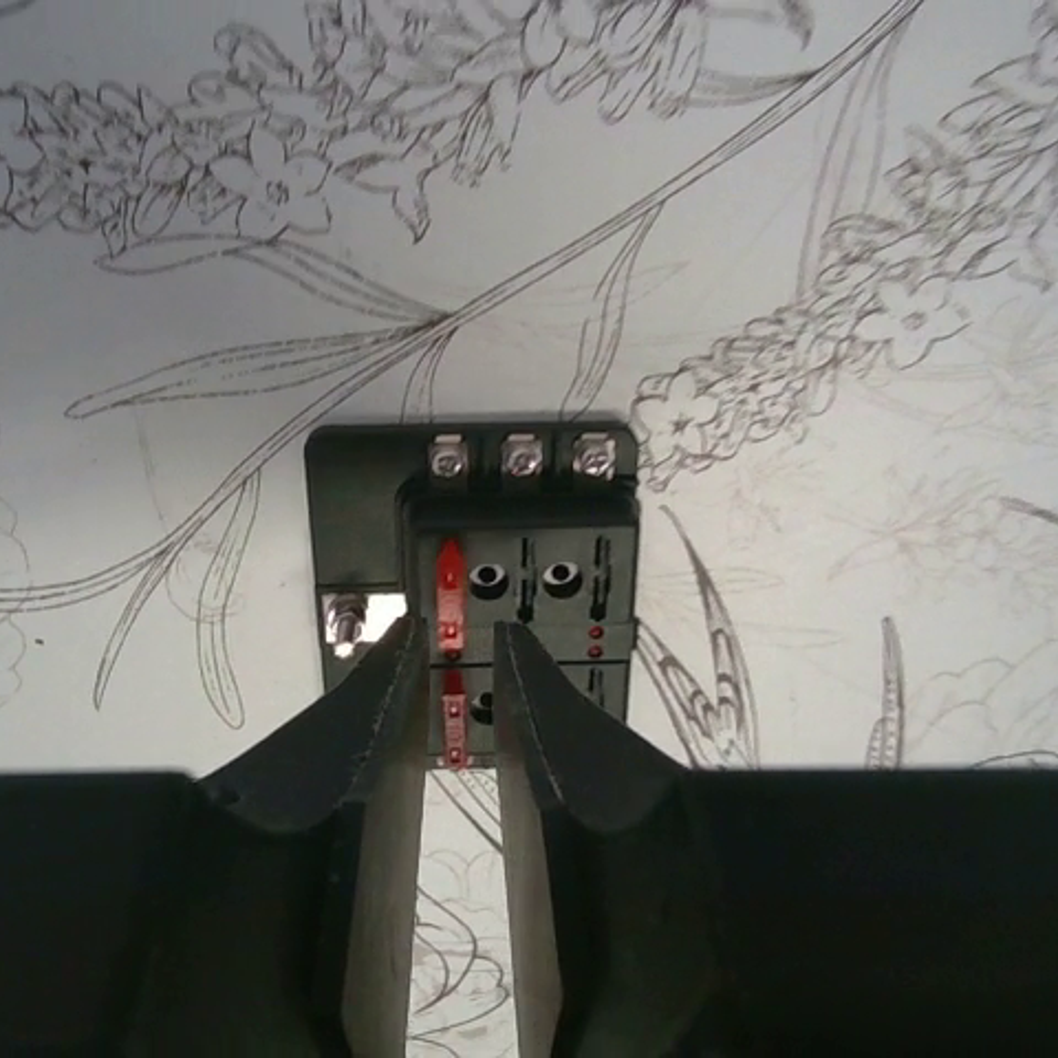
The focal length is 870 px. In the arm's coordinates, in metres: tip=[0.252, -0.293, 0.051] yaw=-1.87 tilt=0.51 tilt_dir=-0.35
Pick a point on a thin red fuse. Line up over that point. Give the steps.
Thin red fuse: pixel (450, 560)
Where the gripper would land: (433, 574)
Offset right in the image ≈ 0.003 m
Offset up in the image ≈ 0.003 m
Image right, in the arm's axes = (cos(yaw), sin(yaw)) = (cos(-1.87), sin(-1.87)) = (-0.295, -0.956)
Image up, in the arm's axes = (-sin(yaw), cos(yaw)) = (0.956, -0.295)
Move = offset right × image right + offset up × image up = 0.003 × (-0.295, -0.956) + 0.003 × (0.956, -0.295) = (0.002, -0.004) m
Goal = tip + move = (0.252, -0.293) + (0.002, -0.004) = (0.254, -0.297) m
Length of the move = √(0.002² + (-0.004)²) = 0.004 m
Already lined up (within 0.02 m)? 0.004 < 0.02, so yes
